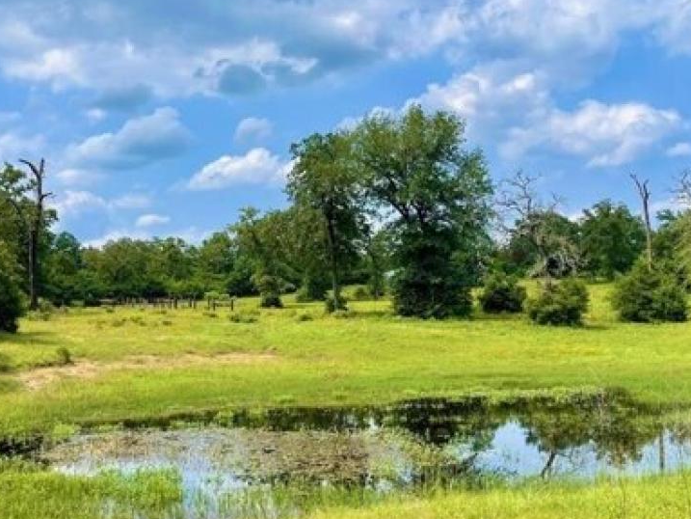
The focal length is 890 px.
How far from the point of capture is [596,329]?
4971 centimetres

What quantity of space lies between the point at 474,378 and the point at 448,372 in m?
1.60

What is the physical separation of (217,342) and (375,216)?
31.0 m

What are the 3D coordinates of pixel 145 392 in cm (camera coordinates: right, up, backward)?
(-657, -434, -2886)

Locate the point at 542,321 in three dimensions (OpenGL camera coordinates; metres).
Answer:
(11.44, -3.64, -52.52)

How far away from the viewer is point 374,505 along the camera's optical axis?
13778 millimetres

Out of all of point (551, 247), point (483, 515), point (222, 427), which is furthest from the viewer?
point (551, 247)

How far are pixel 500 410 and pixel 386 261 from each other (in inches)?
1677

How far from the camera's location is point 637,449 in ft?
64.0

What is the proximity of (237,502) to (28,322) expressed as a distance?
43.9 m

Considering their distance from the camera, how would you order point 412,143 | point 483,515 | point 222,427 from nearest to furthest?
point 483,515, point 222,427, point 412,143

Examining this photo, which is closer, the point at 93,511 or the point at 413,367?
the point at 93,511

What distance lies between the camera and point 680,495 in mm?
13230

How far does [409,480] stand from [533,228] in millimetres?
62119

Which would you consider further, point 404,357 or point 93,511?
point 404,357

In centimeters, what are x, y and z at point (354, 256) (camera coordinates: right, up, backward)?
(69, 27, -7345)

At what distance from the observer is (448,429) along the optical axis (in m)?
22.6

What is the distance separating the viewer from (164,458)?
19.1 meters

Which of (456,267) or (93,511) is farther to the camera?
(456,267)

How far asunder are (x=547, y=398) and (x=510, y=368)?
633cm

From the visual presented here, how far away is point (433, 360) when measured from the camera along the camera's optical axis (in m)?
37.6

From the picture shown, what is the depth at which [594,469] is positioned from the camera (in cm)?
1749

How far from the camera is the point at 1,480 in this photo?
54.0ft
